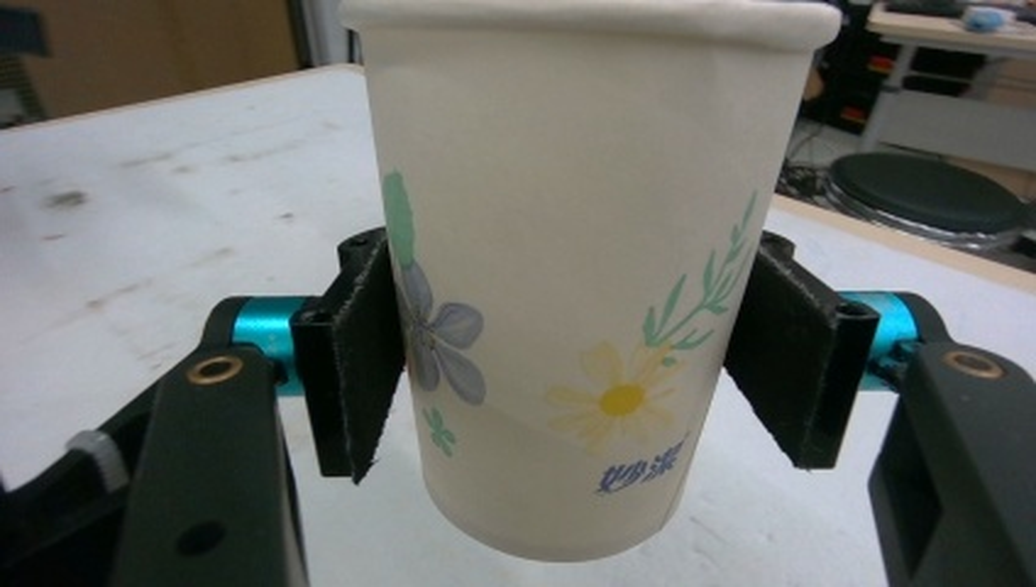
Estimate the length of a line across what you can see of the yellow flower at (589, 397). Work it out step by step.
Physical size ≈ 1.5 cm
Edges: (548, 396), (658, 401)
Size in the image = √((658 - 548)² + (401 - 396)²) = 110 px
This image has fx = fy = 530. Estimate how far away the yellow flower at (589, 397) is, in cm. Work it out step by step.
Distance from the camera = focal length × physical size / size in the image = 530 × 1.5 / 110 = 7.2 cm
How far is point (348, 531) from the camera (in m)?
0.179
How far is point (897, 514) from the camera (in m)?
0.064
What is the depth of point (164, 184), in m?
0.388
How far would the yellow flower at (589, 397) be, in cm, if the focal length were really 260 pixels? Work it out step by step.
Distance from the camera = focal length × physical size / size in the image = 260 × 1.5 / 110 = 3.5 cm
